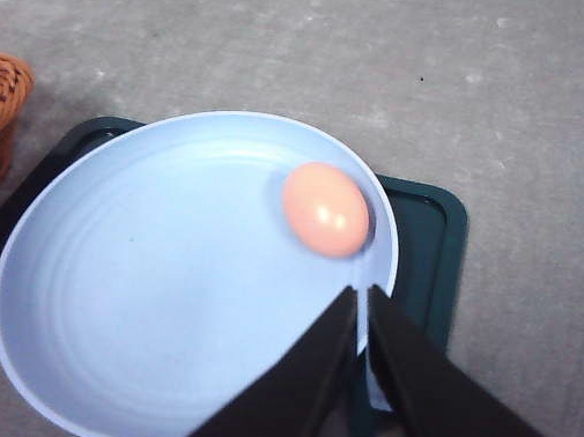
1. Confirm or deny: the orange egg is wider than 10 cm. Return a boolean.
false
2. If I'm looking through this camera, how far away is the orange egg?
about 26.9 cm
